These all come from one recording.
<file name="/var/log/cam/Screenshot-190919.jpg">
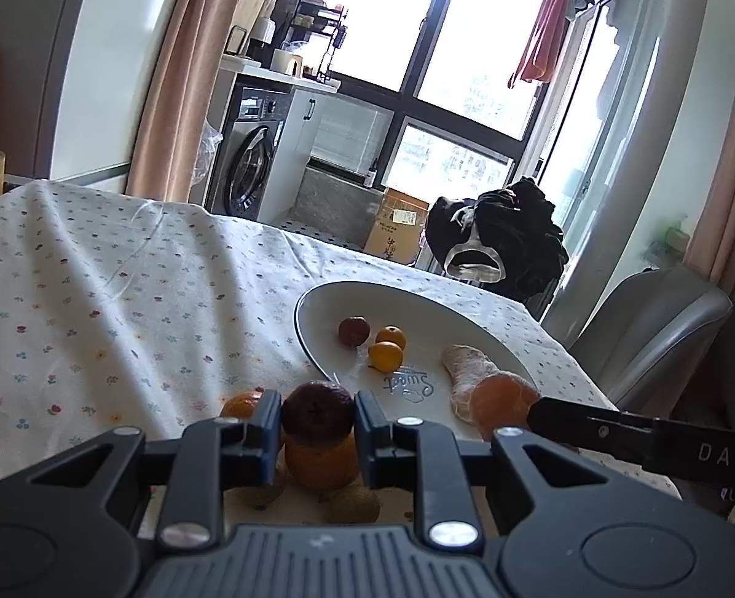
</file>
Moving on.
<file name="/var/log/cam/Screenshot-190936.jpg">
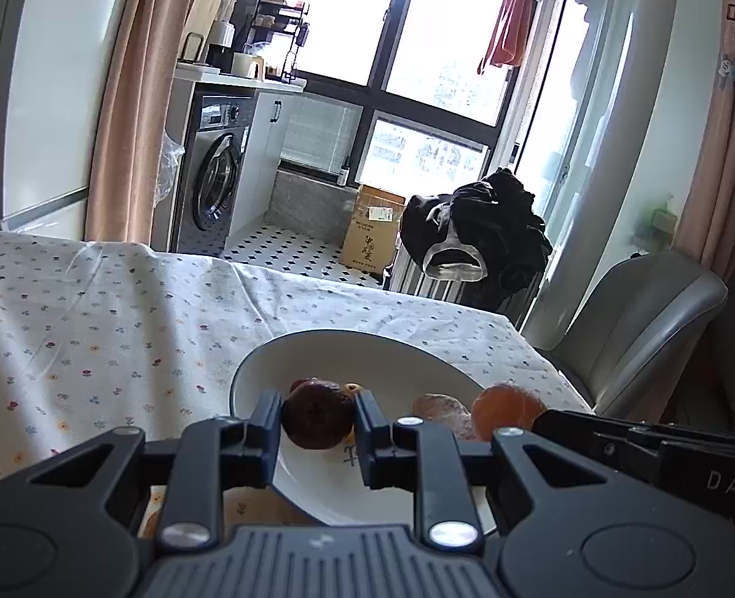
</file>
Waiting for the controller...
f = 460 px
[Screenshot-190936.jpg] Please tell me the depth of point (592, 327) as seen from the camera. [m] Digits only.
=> 1.226
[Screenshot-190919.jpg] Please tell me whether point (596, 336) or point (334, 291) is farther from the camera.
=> point (596, 336)
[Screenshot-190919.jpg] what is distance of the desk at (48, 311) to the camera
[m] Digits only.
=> 0.271
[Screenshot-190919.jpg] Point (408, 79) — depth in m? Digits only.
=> 2.669
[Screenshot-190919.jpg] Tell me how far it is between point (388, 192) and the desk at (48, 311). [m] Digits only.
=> 2.546
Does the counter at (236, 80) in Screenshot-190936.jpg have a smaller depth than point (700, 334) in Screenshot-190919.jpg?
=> No
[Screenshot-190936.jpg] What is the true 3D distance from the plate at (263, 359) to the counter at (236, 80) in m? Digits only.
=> 1.691
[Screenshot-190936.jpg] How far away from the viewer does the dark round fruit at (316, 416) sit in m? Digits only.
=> 0.133
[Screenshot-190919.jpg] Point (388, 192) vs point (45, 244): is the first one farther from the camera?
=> Yes
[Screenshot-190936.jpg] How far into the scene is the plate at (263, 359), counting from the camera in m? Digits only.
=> 0.314
